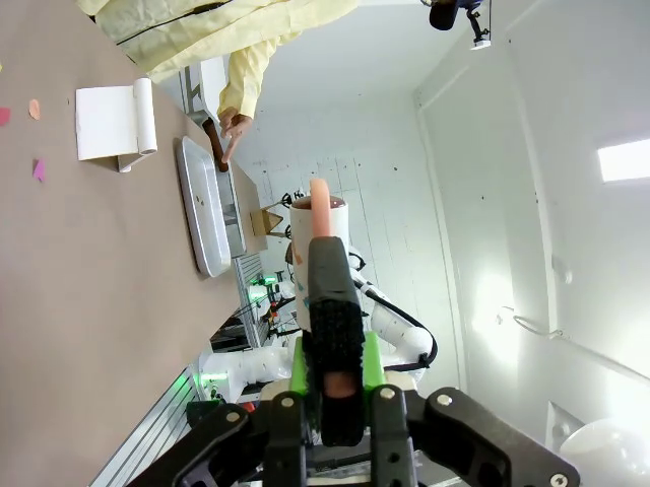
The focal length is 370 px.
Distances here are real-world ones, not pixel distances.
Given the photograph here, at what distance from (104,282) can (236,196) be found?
1.872 metres

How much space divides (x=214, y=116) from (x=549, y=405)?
3.338 meters

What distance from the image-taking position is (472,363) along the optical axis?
423.4 cm

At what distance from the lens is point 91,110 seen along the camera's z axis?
15.01 inches

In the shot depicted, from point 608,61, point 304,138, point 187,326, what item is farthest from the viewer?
point 304,138

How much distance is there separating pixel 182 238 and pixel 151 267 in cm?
20.0

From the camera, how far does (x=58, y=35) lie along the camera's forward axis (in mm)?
303

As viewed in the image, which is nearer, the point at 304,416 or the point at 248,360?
the point at 304,416

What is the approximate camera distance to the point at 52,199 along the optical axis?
1.040ft

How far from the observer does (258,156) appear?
4295 millimetres

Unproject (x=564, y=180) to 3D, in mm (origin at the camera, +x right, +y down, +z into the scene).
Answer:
(1665, -592, 2229)

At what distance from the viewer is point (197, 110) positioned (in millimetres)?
1527

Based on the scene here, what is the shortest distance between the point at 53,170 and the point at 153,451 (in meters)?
0.596

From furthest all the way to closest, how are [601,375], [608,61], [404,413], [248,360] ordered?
1. [601,375]
2. [608,61]
3. [248,360]
4. [404,413]

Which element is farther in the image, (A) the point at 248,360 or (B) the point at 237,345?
(B) the point at 237,345

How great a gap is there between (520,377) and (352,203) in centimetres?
272.0

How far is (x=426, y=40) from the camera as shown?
3.071 meters

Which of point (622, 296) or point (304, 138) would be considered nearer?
point (622, 296)

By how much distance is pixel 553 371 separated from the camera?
2638 millimetres

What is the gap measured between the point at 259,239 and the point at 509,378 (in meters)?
2.850

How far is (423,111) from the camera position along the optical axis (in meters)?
4.252

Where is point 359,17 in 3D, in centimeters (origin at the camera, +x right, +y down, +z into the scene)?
(23.4, -213.2, 270.3)

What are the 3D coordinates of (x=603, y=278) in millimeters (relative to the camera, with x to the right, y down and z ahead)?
(1823, 108, 1994)
